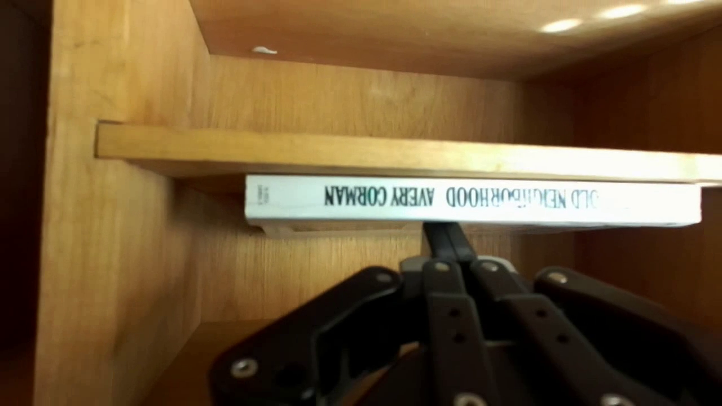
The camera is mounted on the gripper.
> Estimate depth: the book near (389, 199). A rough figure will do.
5 in
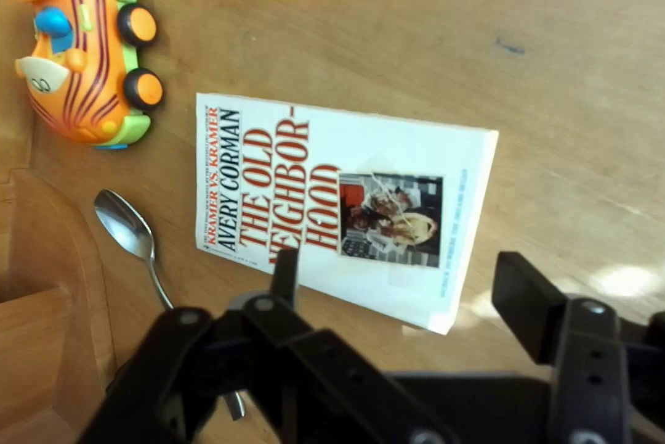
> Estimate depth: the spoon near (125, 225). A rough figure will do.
14 in
